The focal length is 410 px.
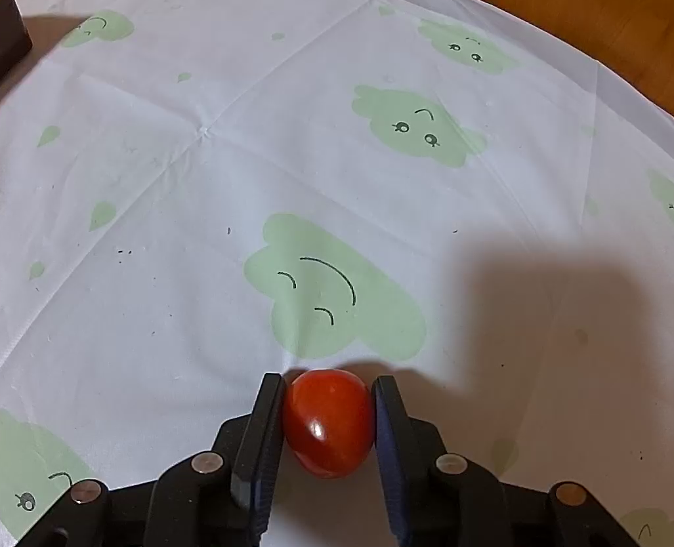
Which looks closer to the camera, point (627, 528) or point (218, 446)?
point (218, 446)

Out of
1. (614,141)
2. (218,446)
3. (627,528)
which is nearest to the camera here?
(218,446)

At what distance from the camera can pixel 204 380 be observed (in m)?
0.120

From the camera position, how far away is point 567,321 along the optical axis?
0.146m

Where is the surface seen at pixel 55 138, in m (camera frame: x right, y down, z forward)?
(-0.134, -0.065, 0.151)

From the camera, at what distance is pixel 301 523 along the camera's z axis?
10.4 centimetres

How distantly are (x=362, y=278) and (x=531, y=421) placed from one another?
0.082 metres

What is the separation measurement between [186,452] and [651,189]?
27.8cm

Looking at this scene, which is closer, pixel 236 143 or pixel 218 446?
pixel 218 446

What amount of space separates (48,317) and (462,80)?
0.230 metres

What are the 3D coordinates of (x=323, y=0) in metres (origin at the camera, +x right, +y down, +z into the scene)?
(-0.008, -0.180, 0.222)

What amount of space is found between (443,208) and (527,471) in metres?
0.107

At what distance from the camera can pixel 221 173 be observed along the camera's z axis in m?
0.154

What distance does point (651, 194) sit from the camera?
189 mm

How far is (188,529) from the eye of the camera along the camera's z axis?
2.22 inches

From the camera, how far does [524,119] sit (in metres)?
0.195

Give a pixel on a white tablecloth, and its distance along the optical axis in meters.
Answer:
[272,117], 0.170 meters

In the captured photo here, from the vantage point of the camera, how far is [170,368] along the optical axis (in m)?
0.120
